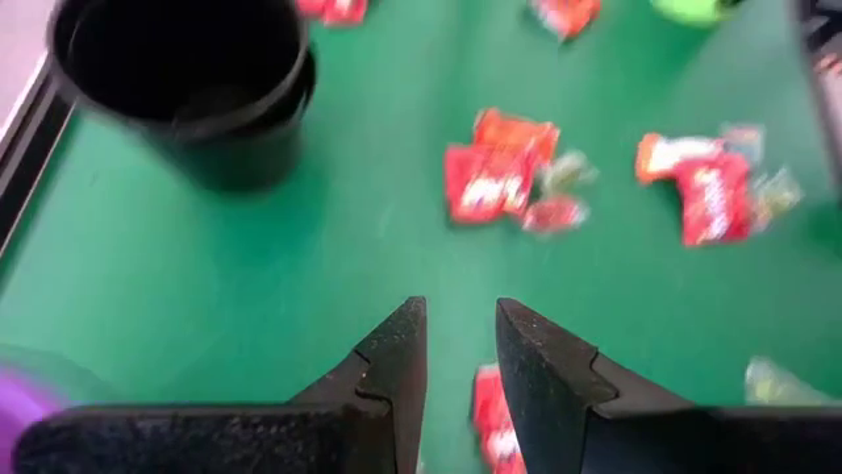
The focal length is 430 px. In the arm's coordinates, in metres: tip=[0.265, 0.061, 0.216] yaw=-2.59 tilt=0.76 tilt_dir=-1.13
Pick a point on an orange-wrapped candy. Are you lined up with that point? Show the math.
Orange-wrapped candy: pixel (507, 132)
Where the gripper would land, going straight down: (408, 385)
Gap right in the image ≈ 0.082 m
Gap up in the image ≈ 0.209 m
Image right, in the arm's axes = (cos(yaw), sin(yaw)) = (cos(-2.59), sin(-2.59)) = (-0.852, -0.524)
Image up, in the arm's axes = (-sin(yaw), cos(yaw)) = (0.524, -0.852)
Move = gap right · image right + gap up · image up = 0.082 · (-0.852, -0.524) + 0.209 · (0.524, -0.852) = (0.040, -0.221) m
Goal = tip + move = (0.265, 0.061) + (0.040, -0.221) = (0.305, -0.160) m
Distance to move = √(0.040² + (-0.221)²) = 0.225 m
Lined up (within 0.02 m)? 0.225 ≥ 0.02, so no
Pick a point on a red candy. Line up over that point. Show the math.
Red candy: pixel (712, 177)
Where the gripper would land, going straight down: (408, 385)
Gap right in the image ≈ 0.268 m
Gap up in the image ≈ 0.177 m
Image right, in the arm's axes = (cos(yaw), sin(yaw)) = (cos(-2.59), sin(-2.59)) = (-0.852, -0.524)
Image up, in the arm's axes = (-sin(yaw), cos(yaw)) = (0.524, -0.852)
Move = gap right · image right + gap up · image up = 0.268 · (-0.852, -0.524) + 0.177 · (0.524, -0.852) = (-0.136, -0.291) m
Goal = tip + move = (0.265, 0.061) + (-0.136, -0.291) = (0.129, -0.230) m
Distance to move = √((-0.136)² + (-0.291)²) = 0.321 m
Already lined up (within 0.02 m)? 0.321 ≥ 0.02, so no
